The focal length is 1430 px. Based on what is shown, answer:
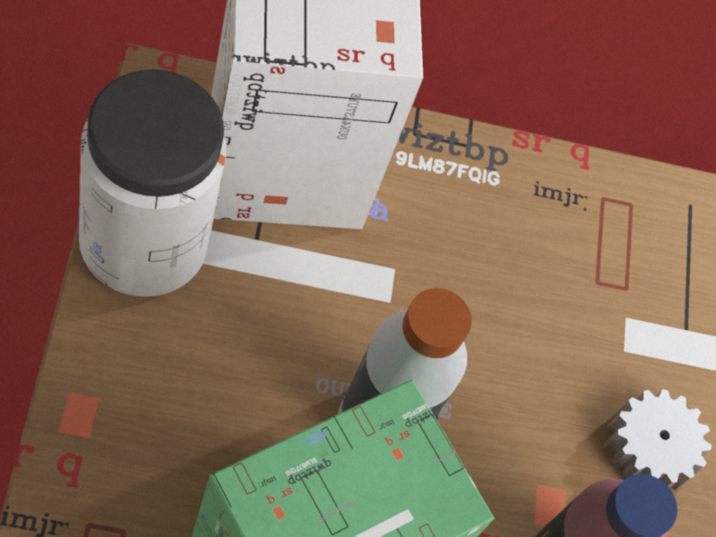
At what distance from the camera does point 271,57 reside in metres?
0.680

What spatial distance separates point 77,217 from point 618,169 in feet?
2.697

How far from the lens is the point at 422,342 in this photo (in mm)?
653

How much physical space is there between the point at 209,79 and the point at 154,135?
0.178m

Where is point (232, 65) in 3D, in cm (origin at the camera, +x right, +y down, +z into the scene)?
(-6.0, -9.6, 68.0)

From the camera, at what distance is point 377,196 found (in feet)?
2.770

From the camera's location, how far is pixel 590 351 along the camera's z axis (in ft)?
2.706

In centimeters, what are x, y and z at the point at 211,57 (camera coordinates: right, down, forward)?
(-17.2, -24.8, 168.4)

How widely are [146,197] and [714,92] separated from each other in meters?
1.252

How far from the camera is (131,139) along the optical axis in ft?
2.246

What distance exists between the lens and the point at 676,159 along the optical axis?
1.743 metres

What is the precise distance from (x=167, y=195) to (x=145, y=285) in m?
0.095

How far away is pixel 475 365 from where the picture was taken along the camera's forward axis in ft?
2.649

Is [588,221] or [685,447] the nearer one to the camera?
[685,447]

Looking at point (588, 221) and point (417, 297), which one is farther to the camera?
point (588, 221)

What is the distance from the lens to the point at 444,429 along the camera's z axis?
2.582ft

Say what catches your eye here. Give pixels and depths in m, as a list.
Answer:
- jar (149, 181): 0.677 m

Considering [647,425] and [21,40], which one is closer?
[647,425]
